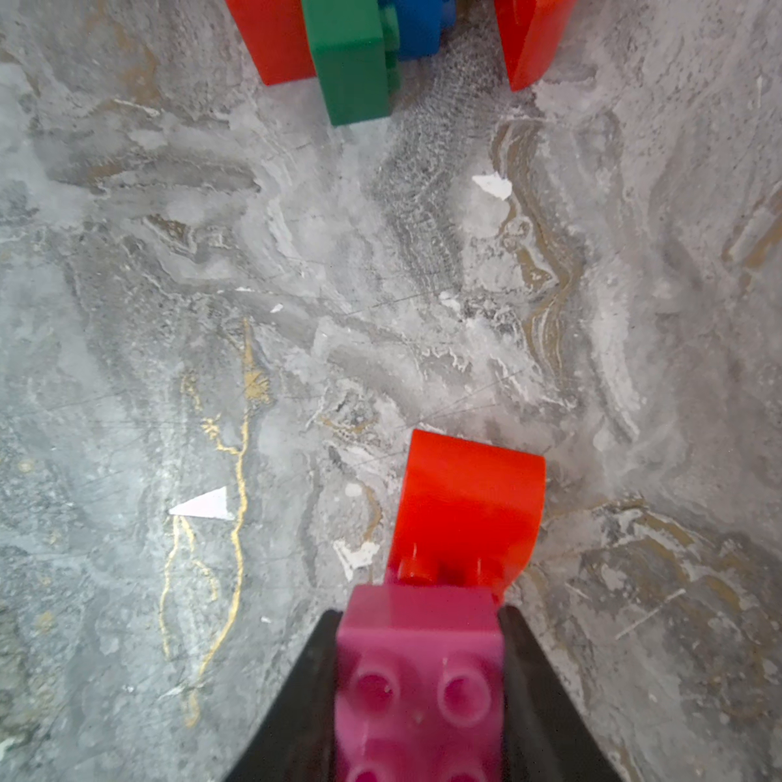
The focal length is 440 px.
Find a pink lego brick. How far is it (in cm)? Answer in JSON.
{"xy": [419, 642], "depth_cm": 7.4}
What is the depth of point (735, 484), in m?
0.140
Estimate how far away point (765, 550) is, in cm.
13.9
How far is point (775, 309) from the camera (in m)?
0.142
